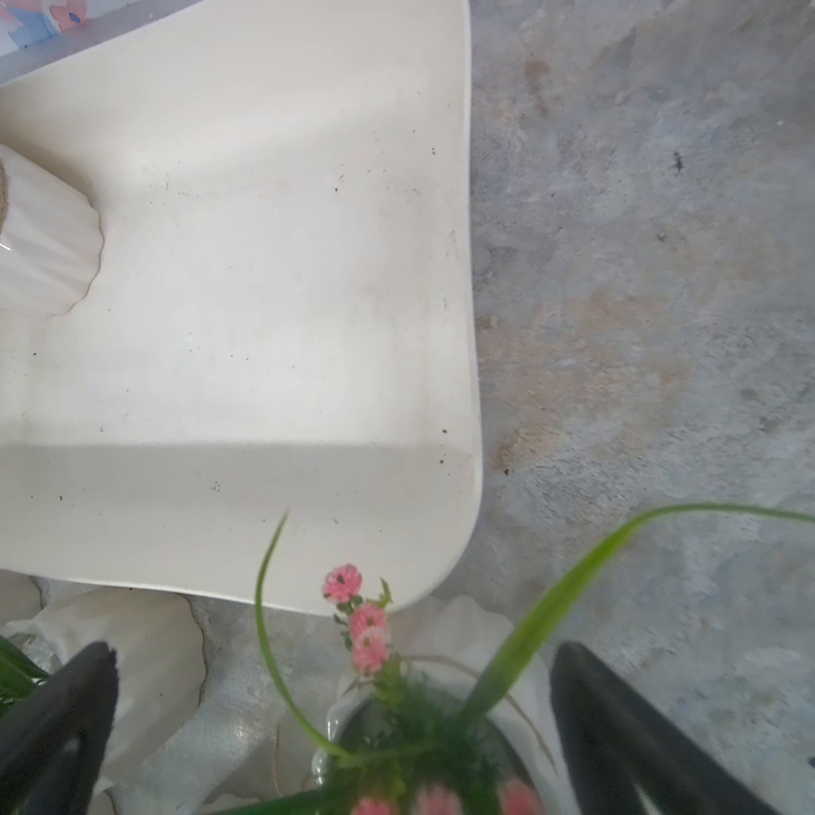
[request] If the two vertical halves of the frame changed places, would the pink-blossomed pot at <22, 259> be found to the left of the centre line?
[reply] No
[request] Would tapping the pink-blossomed pot at <22, 259> from the right move it closer to the middle of the image?
[reply] No
